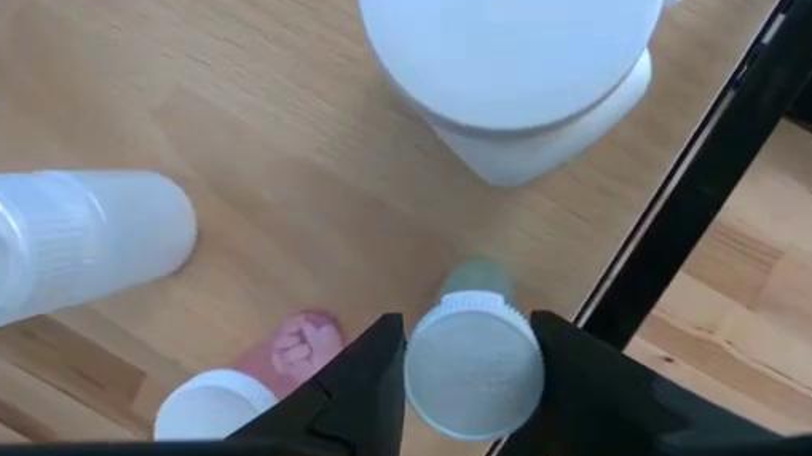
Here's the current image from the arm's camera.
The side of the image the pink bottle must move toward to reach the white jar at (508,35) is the right.
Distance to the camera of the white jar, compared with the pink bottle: closer.
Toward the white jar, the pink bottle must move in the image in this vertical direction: up.
